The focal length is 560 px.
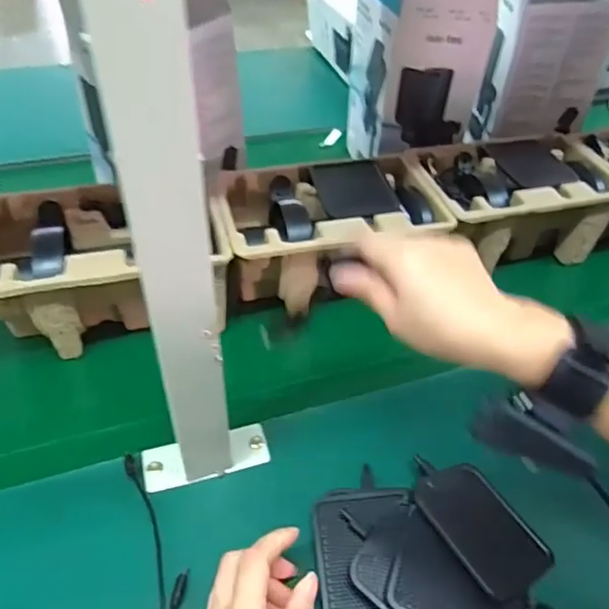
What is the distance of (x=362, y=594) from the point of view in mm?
382

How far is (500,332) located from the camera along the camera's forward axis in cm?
31.4

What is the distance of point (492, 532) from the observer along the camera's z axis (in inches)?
16.33

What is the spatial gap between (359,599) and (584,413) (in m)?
0.199

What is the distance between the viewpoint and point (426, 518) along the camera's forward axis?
1.341ft

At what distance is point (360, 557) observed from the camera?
38.9 cm

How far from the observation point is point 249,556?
1.139ft

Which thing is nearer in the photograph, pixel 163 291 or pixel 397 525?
pixel 163 291

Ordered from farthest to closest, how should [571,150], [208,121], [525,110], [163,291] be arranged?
[525,110] > [571,150] > [208,121] > [163,291]

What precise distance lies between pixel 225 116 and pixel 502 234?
33.5cm

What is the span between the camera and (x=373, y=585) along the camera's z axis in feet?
1.240

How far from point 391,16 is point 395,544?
54.8 centimetres

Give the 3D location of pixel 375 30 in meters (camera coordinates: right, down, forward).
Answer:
(0.086, -0.328, 0.679)

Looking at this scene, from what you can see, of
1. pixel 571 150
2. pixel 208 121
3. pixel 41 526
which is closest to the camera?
pixel 41 526

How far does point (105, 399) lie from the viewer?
1.888 feet

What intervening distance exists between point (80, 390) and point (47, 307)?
101mm

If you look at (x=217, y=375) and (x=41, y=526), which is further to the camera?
(x=41, y=526)

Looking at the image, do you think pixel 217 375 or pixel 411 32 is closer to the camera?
pixel 217 375

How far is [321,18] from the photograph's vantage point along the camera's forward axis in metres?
1.041

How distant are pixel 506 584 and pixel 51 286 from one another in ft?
1.388

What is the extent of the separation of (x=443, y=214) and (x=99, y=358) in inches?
14.83

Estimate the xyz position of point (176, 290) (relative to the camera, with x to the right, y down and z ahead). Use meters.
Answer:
(-0.072, -0.007, 0.321)

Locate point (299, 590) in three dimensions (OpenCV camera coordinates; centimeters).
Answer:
(-0.3, 18.5, 36.0)
